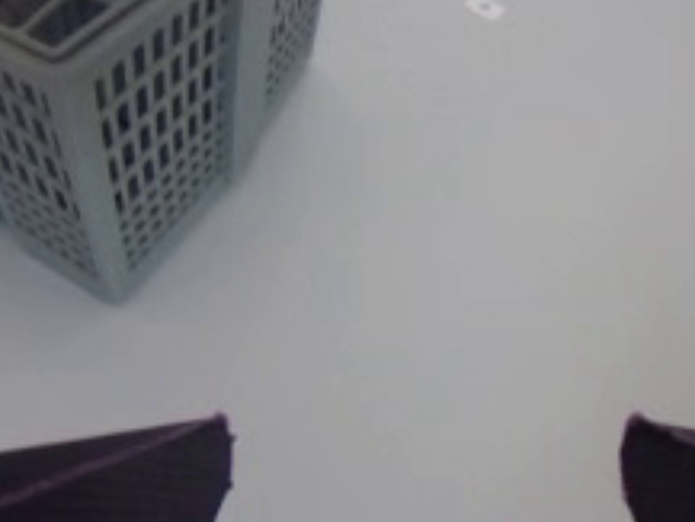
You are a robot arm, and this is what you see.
the spot at (x=261, y=27) camera distance: 20.7 centimeters
measured distance the spot at (x=40, y=389) to the spot at (x=395, y=296): 12.8 centimeters
the spot at (x=504, y=344) distance to camera: 25.6 centimeters
depth to the spot at (x=40, y=389): 22.4 centimeters
lens-to-spot at (x=286, y=100) distance: 29.7 centimeters
closest to lens, the spot at (x=606, y=136) or the spot at (x=395, y=296): the spot at (x=395, y=296)
point-to-point distance the spot at (x=286, y=100)–the spot at (x=504, y=344): 13.2 centimeters
the spot at (x=606, y=136) distance from the spot at (x=446, y=504): 18.6 centimeters
